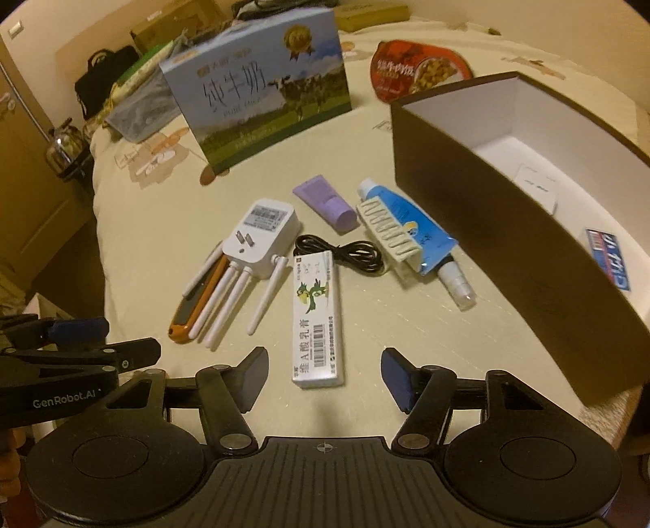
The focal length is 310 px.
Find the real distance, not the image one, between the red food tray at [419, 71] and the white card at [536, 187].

28.2 centimeters

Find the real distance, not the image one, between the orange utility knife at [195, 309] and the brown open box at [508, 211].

30.8 centimeters

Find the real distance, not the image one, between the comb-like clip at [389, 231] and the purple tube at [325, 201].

9.5 centimeters

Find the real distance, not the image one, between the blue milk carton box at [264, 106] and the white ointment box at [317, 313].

34.2 centimeters

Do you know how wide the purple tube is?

3.4 centimeters

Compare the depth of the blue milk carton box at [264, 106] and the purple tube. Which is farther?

the blue milk carton box

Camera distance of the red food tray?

39.7 centimeters

